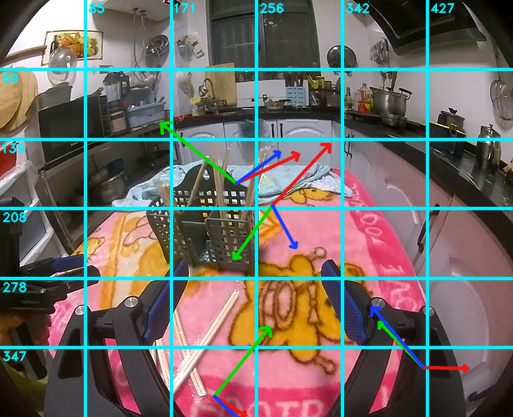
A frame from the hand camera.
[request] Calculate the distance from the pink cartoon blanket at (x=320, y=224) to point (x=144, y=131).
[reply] 48.7 in
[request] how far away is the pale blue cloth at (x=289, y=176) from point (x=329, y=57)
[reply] 66.4 in
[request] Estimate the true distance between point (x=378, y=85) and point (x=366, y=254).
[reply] 71.1 in
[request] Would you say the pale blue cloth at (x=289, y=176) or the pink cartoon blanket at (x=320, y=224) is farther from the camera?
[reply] the pale blue cloth
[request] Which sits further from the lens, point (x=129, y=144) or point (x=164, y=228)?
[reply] point (x=129, y=144)
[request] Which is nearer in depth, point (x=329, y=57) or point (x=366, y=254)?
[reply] point (x=366, y=254)
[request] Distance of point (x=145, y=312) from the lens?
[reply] 2.7 in
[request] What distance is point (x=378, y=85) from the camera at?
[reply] 49.8 in
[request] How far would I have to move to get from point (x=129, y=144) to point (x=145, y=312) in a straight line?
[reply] 70.0 in
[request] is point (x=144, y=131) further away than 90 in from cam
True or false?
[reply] false
